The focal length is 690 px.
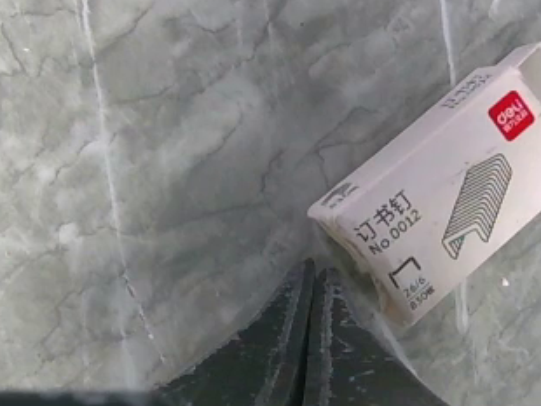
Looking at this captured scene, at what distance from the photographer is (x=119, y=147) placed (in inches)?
5.48

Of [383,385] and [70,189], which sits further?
[70,189]

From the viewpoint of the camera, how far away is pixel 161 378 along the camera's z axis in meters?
0.149

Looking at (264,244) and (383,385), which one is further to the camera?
(264,244)

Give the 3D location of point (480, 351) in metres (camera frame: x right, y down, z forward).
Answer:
(0.053, 0.038, 0.168)

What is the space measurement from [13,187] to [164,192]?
2.8 centimetres

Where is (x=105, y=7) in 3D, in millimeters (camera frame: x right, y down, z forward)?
(-31, -37, 134)

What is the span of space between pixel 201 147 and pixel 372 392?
0.076 meters

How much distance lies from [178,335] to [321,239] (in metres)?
0.037

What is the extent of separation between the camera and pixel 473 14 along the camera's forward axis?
0.502ft

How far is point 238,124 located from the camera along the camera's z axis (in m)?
0.144

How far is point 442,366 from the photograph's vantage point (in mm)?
166

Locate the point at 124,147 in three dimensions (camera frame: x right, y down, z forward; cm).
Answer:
(-2.9, -1.1, 14.0)

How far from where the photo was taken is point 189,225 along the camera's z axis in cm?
14.5

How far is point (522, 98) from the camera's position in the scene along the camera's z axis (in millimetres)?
139

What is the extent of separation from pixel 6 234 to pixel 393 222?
7.5cm

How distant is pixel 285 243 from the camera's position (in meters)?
0.151

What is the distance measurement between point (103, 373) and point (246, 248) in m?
0.039

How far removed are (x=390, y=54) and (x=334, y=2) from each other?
0.056 feet

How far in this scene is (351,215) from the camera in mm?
135

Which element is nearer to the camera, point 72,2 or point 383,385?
point 383,385
